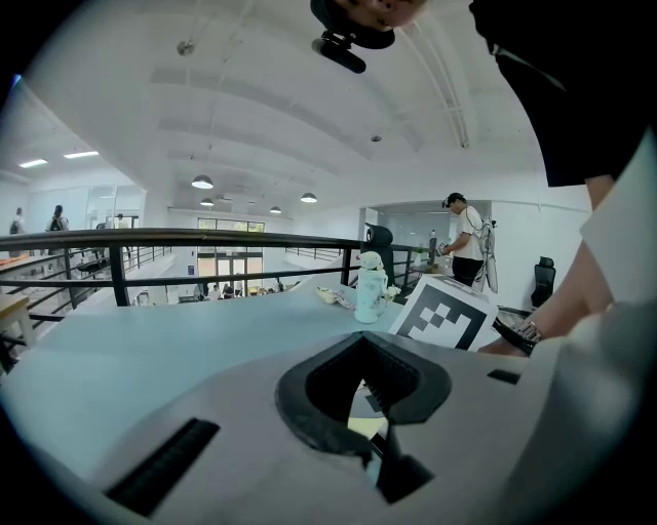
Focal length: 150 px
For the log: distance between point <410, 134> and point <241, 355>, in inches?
173.8 inches
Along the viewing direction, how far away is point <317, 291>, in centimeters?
68.2 centimeters
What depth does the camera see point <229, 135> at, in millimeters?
2875 millimeters
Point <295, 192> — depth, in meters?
6.226 meters
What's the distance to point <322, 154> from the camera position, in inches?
158.5 inches
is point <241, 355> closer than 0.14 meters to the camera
no
